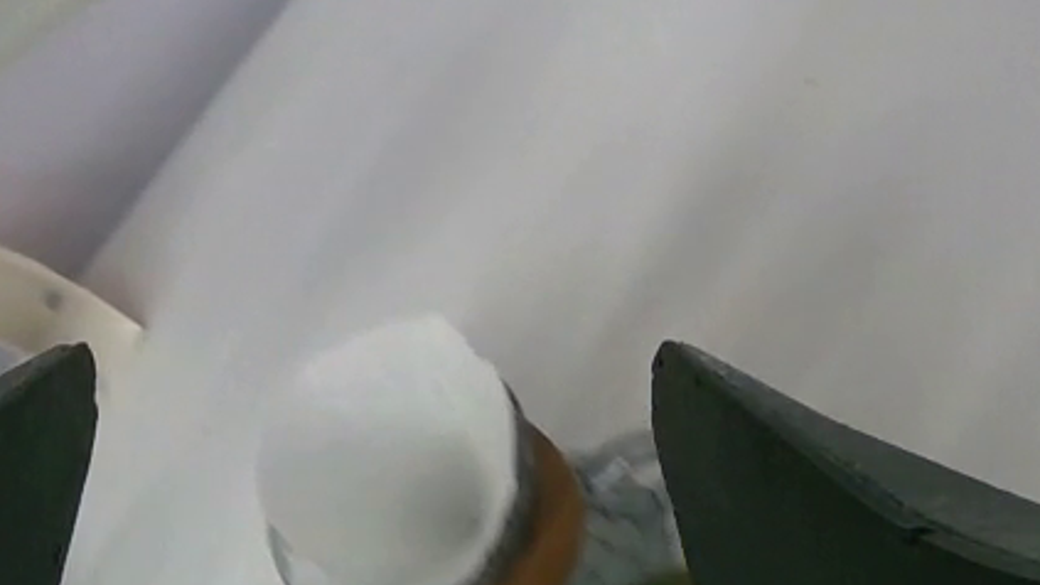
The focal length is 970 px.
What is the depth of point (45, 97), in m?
0.759
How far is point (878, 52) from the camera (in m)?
0.522
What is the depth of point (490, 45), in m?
0.677
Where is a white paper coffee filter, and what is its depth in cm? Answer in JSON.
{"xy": [384, 460], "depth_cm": 37.7}
